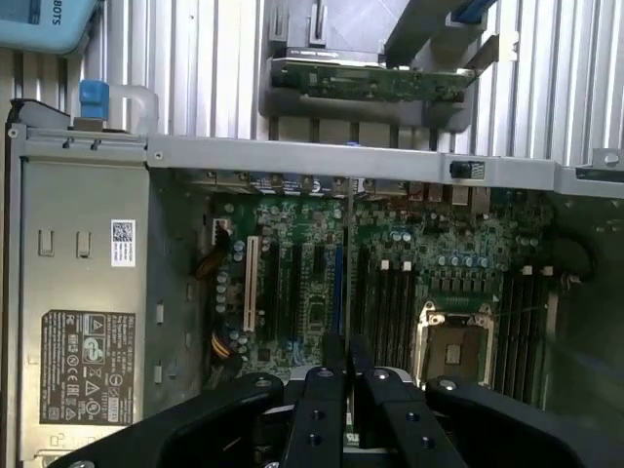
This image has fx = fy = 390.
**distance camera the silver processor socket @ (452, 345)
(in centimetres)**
Its depth is about 37.1 centimetres.

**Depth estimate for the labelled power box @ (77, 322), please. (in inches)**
8.2 inches or so.

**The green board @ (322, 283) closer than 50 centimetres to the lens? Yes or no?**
Yes.

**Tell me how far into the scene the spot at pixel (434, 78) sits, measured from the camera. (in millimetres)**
The camera is 298 millimetres from the spot at pixel (434, 78).

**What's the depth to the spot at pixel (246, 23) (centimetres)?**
Its depth is about 36.2 centimetres.

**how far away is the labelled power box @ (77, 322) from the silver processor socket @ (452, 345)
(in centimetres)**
Approximately 31.7 centimetres.

